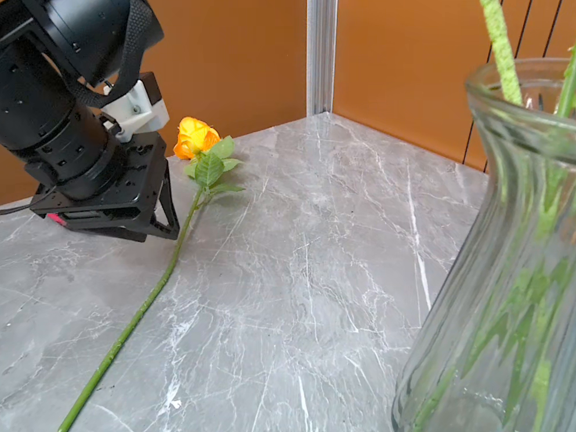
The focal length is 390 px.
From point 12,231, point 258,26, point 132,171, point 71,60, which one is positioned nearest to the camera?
point 71,60

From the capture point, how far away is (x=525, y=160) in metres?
0.128

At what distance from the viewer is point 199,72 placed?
689mm

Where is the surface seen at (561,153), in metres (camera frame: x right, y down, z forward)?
(0.083, -0.017, 0.117)

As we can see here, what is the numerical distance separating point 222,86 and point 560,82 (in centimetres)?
62.4

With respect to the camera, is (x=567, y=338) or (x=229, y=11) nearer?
(x=567, y=338)

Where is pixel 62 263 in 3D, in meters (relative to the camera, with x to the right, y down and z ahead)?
(-0.236, 0.047, 0.416)

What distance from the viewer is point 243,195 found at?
531 millimetres

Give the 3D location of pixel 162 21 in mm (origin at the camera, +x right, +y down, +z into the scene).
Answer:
(-193, -281, 623)

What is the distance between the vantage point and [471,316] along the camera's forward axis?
17.6 centimetres

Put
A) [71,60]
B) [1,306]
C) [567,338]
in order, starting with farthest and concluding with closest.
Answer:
1. [1,306]
2. [71,60]
3. [567,338]

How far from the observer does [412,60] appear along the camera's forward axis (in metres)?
0.663

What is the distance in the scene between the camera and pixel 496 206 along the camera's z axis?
0.517 feet

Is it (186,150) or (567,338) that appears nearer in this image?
(567,338)

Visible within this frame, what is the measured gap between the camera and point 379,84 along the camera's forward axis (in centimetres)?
73.4

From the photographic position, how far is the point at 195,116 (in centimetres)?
71.5

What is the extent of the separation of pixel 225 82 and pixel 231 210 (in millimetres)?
320

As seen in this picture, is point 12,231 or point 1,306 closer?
point 1,306

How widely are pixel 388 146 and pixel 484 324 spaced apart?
0.519 metres

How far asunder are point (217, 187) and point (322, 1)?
1.444ft

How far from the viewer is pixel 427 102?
665 mm

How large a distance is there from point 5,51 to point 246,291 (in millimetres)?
244

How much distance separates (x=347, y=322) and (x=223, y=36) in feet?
1.771
